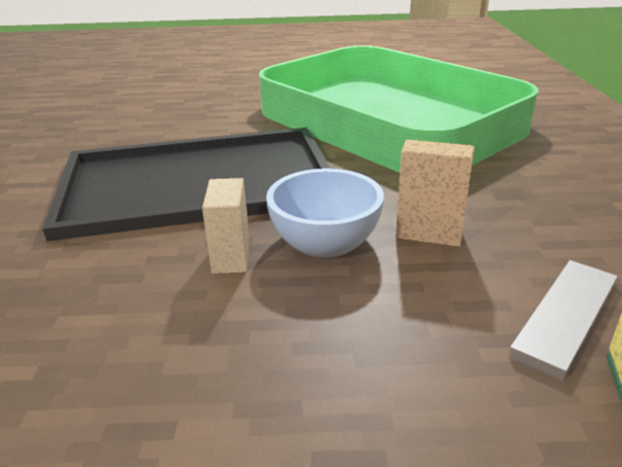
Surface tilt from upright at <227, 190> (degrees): 90
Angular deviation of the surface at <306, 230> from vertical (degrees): 5
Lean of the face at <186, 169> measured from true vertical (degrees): 90
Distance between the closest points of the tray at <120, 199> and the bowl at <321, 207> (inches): 0.5
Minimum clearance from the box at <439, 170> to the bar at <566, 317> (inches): 2.7
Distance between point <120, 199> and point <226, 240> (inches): 5.8
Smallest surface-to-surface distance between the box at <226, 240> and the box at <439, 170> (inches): 4.2
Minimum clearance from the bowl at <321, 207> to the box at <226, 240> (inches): 0.6
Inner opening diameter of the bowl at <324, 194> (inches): 2.8
